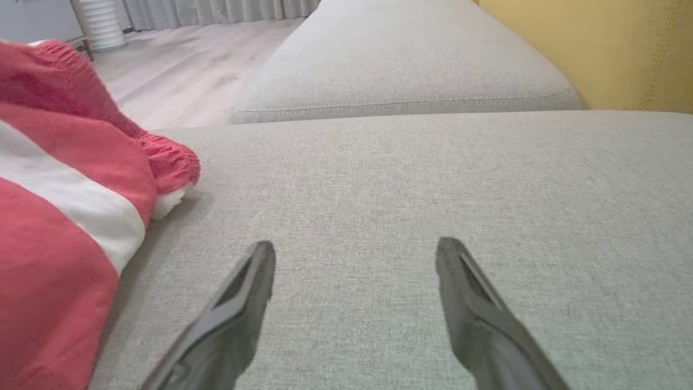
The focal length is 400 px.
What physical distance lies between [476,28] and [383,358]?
0.83 metres

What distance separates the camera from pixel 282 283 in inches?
8.45

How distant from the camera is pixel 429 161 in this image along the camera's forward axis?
1.040 feet

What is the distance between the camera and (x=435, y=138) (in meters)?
0.36

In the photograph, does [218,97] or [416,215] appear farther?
[218,97]

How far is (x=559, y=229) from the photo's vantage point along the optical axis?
0.24m

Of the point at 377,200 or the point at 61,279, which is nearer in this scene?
the point at 61,279

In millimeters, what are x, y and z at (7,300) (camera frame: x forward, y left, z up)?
(157, 137, -43)

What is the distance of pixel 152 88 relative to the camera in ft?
6.73

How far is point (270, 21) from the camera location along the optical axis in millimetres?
3622

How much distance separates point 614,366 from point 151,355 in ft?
0.69

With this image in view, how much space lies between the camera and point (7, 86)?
8.96 inches

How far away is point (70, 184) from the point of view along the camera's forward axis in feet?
0.70

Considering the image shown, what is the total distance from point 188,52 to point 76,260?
9.643 ft

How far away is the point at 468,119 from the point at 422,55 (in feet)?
0.98

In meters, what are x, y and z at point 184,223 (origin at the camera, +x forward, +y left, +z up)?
(0.266, 0.108, -0.019)

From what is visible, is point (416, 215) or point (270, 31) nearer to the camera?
point (416, 215)

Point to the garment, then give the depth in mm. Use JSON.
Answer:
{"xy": [17, 220], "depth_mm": 174}
